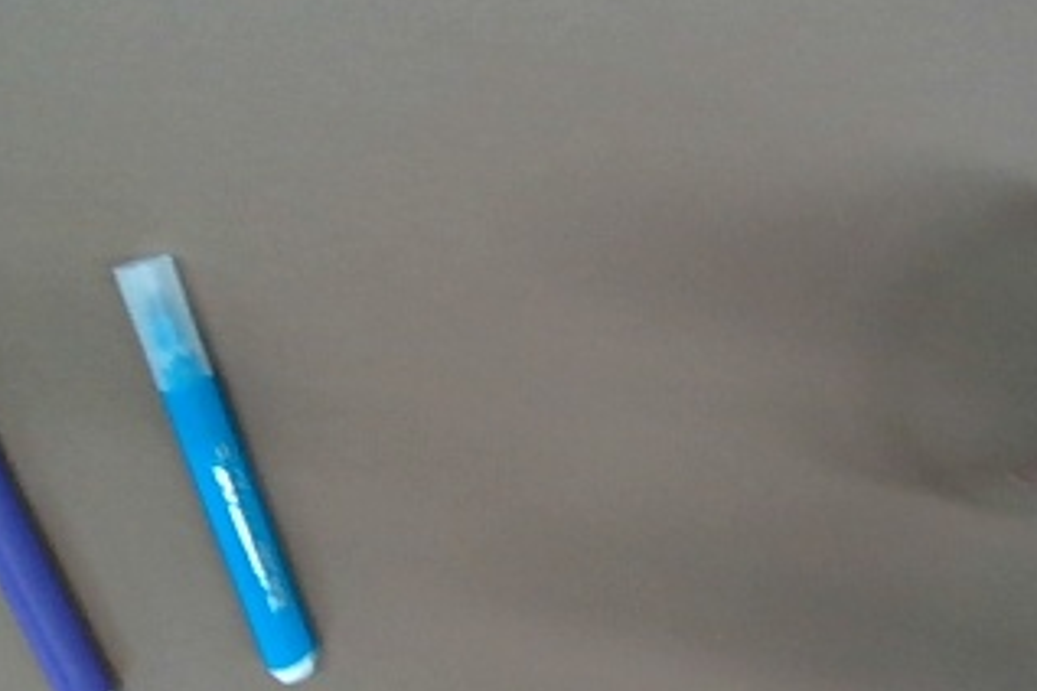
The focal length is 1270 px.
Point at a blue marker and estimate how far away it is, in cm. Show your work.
Location: (154, 288)
Endpoints: (141, 261), (299, 679)
Size in pixels = sqrt((299 - 141)**2 + (679 - 261)**2) = 447 px
Physical size ~ 13.3 cm
Distance = focal length * physical size / size in pixels = 1270 * 13.3 / 447 = 37.8 cm
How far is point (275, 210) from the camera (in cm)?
34.1
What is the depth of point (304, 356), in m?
0.36
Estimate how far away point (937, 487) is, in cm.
36.7
